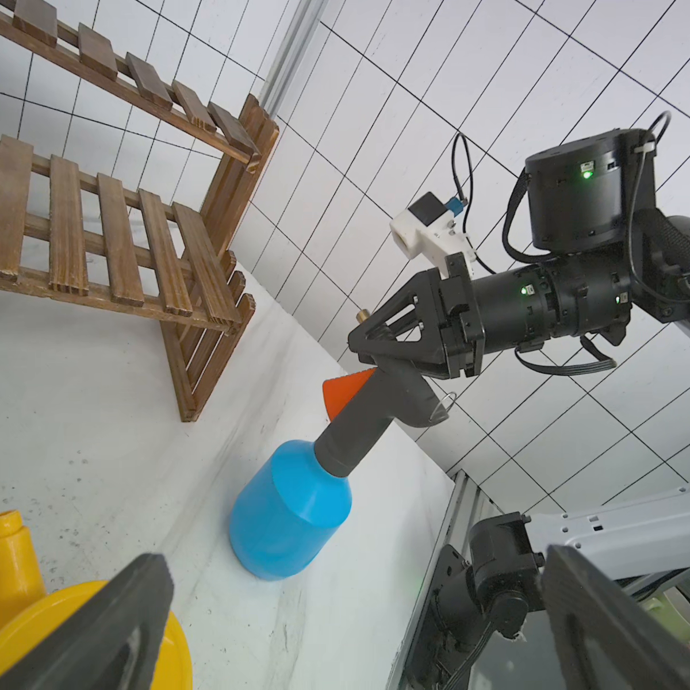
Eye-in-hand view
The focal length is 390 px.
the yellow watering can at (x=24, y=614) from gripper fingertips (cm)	18
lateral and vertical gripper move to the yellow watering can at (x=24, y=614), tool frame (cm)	left by 15 and down by 10
